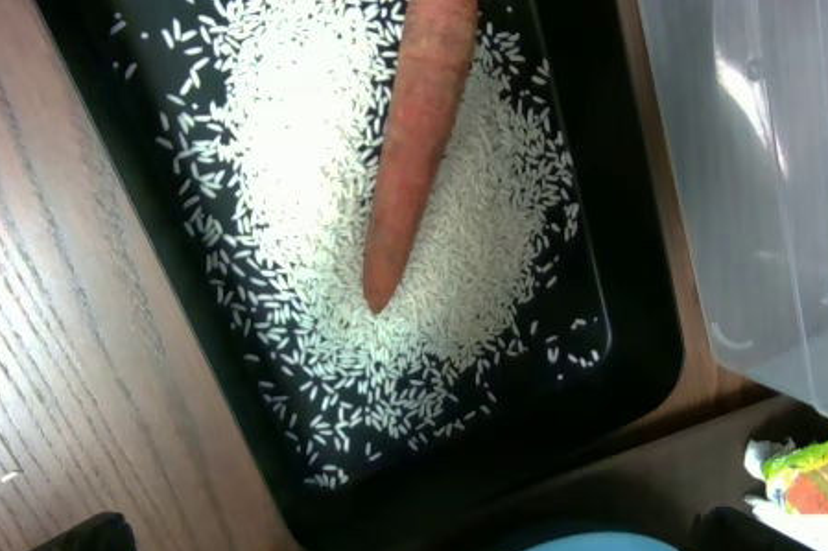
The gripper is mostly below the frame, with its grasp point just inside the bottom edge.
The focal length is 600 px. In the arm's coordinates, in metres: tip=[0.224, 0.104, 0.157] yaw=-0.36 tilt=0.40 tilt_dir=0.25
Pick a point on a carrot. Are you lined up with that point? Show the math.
Carrot: pixel (436, 52)
Spot straight below the gripper: (278, 323)
Gap right in the image: about 0.057 m
Gap up in the image: about 0.102 m
Image right, in the arm's axes = (cos(yaw), sin(yaw)) = (cos(-0.36), sin(-0.36)) = (0.936, -0.352)
Image up, in the arm's axes = (-sin(yaw), cos(yaw)) = (0.352, 0.936)
Move = gap right * image right + gap up * image up = 0.057 * (0.936, -0.352) + 0.102 * (0.352, 0.936) = (0.089, 0.075) m
Goal = tip + move = (0.224, 0.104) + (0.089, 0.075) = (0.313, 0.179) m
Distance to move = sqrt(0.089^2 + 0.075^2) = 0.116 m
Lined up (within 0.02 m)? 0.116 >= 0.02, so no
